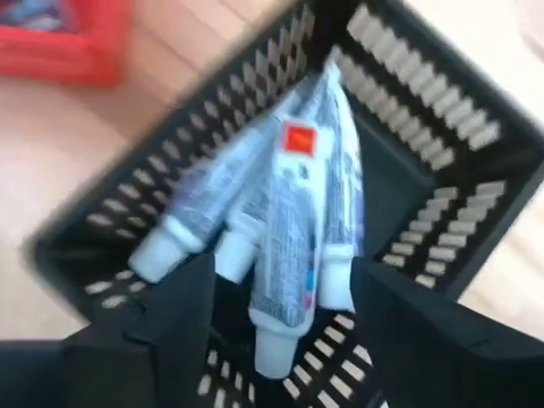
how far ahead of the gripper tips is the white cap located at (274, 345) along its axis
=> 1.9 cm.
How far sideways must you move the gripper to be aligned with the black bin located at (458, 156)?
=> Right 8.2 cm.
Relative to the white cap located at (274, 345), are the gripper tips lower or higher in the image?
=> Higher.
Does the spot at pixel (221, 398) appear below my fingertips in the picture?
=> Yes.
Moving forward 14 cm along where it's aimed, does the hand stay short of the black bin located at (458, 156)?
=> No.
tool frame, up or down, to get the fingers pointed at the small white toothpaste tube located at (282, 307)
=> Down.
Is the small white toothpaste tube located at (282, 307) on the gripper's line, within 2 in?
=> Yes.
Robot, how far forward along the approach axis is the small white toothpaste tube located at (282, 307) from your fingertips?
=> 2.1 cm.
